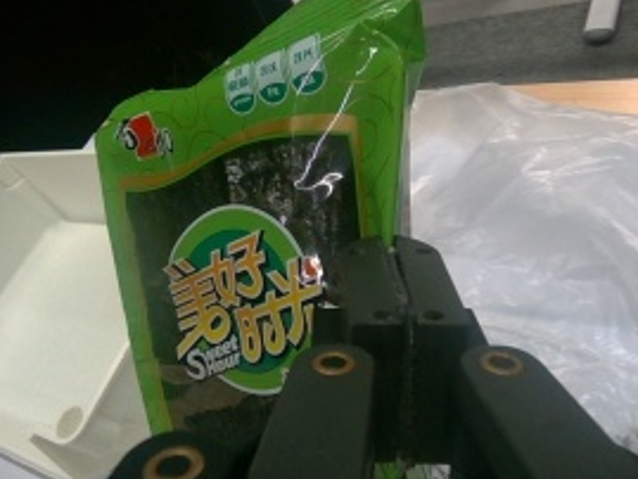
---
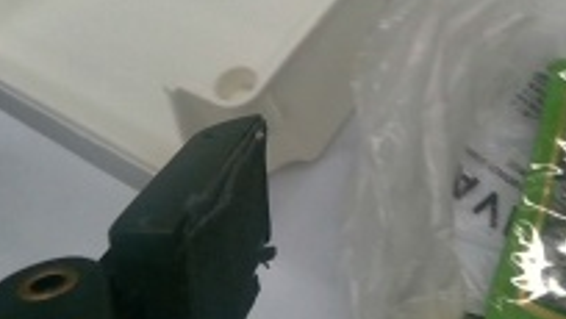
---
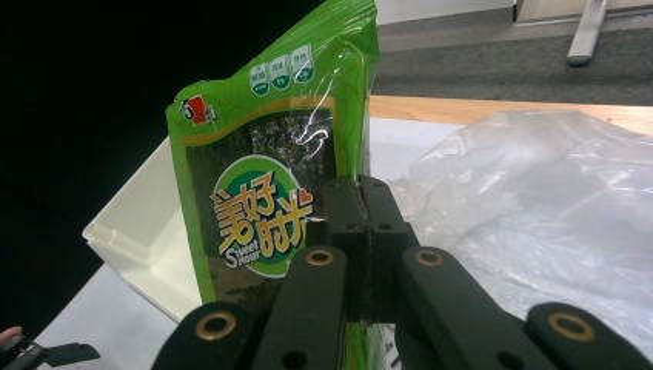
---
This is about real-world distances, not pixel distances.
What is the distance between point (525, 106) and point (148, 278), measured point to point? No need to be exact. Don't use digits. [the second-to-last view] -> twenty-three centimetres
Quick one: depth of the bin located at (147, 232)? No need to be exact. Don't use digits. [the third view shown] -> forty-three centimetres
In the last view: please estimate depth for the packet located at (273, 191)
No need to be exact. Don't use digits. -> thirteen centimetres
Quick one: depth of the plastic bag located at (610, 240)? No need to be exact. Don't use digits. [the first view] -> twenty-three centimetres
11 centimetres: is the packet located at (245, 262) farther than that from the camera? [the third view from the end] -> yes
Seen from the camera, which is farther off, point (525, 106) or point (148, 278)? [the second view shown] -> point (525, 106)
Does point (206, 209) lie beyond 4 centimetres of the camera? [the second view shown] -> yes
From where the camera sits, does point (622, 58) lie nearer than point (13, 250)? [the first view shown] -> no
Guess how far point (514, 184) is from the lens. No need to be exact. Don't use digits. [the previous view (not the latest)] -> twenty-five centimetres
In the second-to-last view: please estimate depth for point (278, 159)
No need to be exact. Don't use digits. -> twenty-eight centimetres
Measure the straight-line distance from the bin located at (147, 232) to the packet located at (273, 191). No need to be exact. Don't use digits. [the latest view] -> thirty-seven centimetres
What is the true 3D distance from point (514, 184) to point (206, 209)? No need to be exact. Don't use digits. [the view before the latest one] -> twenty centimetres
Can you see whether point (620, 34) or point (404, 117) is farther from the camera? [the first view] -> point (620, 34)
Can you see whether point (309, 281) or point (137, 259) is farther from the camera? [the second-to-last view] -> point (309, 281)
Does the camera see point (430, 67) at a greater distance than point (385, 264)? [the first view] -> yes
